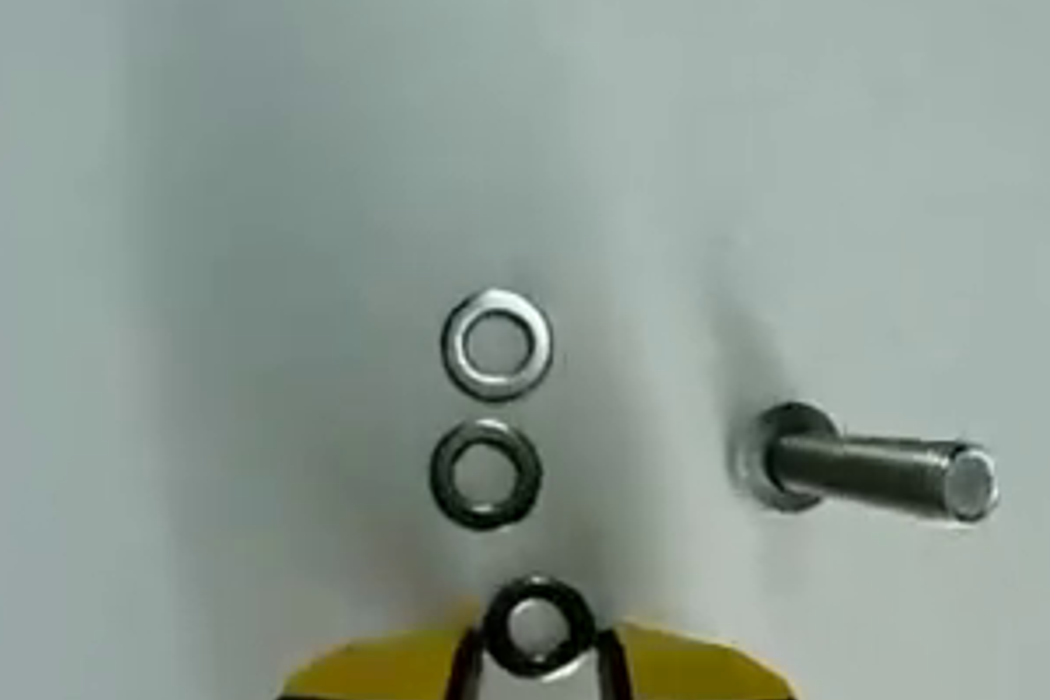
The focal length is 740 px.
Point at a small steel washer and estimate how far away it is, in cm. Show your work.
Location: (495, 306)
Opposite edges: (458, 385), (535, 308)
Size in the image = sqrt((535 - 458)^2 + (385 - 308)^2) = 109 px
True size: about 1.9 cm
Depth = focal length * true size / size in the image = 740 * 1.9 / 109 = 12.9 cm
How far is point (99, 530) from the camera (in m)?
0.13
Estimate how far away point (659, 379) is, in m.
0.13
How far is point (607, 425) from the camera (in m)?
0.13
